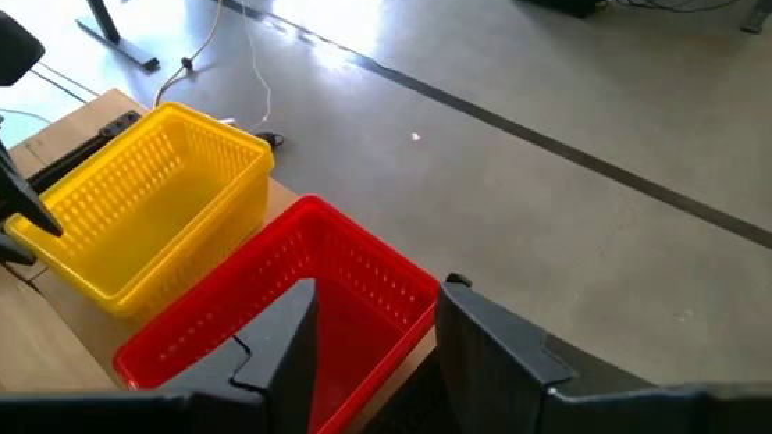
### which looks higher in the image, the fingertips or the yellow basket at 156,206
the yellow basket at 156,206

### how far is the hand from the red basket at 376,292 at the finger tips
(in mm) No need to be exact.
194 mm

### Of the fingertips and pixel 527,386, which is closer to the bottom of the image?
pixel 527,386

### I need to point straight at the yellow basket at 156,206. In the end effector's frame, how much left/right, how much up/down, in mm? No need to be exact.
174 mm to the left; 76 mm down

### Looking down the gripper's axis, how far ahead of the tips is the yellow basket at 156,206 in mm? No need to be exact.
290 mm

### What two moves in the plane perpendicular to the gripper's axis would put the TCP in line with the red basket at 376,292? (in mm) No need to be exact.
16 mm to the right; 95 mm down

